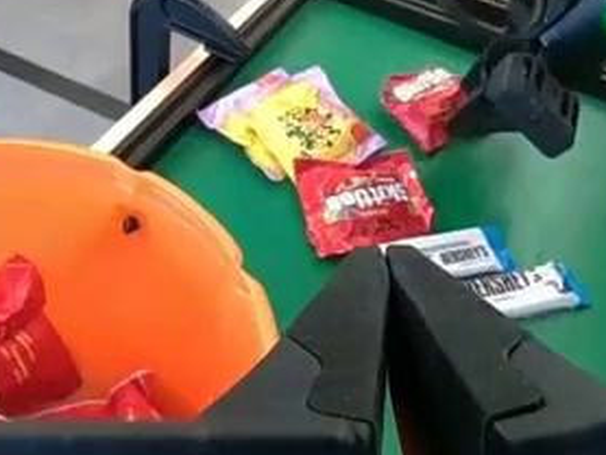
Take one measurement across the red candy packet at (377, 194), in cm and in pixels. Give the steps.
Physical span ≈ 7.8 cm
Edges: (304, 210), (422, 185)
Span in pixels = √((422 - 304)² + (210 - 185)²) = 121 px
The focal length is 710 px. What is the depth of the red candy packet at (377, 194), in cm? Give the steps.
Distance = focal length × physical span / span in pixels = 710 × 7.8 / 121 = 45.8 cm
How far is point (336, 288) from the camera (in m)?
0.088
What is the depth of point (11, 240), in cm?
28.1
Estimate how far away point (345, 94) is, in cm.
52.4
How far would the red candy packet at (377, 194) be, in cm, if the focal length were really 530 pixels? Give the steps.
Distance = focal length × physical span / span in pixels = 530 × 7.8 / 121 = 34.2 cm
